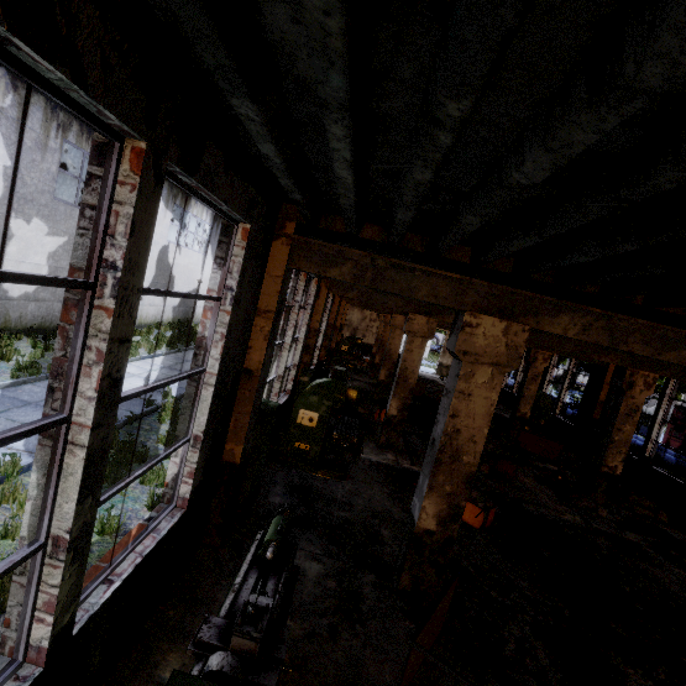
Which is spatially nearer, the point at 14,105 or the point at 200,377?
the point at 200,377

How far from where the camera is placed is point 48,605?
2.32 metres

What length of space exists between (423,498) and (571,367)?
18034 mm

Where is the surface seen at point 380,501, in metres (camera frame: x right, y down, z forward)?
(0.75, 3.21, 8.03)

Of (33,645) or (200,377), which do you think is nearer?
(33,645)

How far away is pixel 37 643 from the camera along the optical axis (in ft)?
7.68

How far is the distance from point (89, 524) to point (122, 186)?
6.82 ft

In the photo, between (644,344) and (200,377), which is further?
(644,344)

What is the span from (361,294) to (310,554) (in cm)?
702

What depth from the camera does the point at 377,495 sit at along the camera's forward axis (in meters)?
8.28

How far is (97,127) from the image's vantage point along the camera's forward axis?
6.21 feet

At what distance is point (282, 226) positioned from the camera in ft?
16.5

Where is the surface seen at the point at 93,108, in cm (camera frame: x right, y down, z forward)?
(-114, -107, 178)

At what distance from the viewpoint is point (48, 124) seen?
12.6 m

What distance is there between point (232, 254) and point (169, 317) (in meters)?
22.0

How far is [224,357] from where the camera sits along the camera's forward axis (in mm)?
4301

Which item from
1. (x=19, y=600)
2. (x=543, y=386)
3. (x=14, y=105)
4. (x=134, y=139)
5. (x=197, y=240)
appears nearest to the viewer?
(x=134, y=139)

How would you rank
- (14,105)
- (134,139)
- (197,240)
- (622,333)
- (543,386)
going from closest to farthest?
1. (134,139)
2. (622,333)
3. (14,105)
4. (543,386)
5. (197,240)

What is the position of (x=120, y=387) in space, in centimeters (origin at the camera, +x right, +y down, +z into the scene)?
(-139, 28, 243)

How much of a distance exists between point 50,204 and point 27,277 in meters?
15.3

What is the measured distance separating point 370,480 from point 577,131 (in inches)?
327

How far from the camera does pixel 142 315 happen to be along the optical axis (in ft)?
68.7

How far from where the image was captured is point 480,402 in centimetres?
509
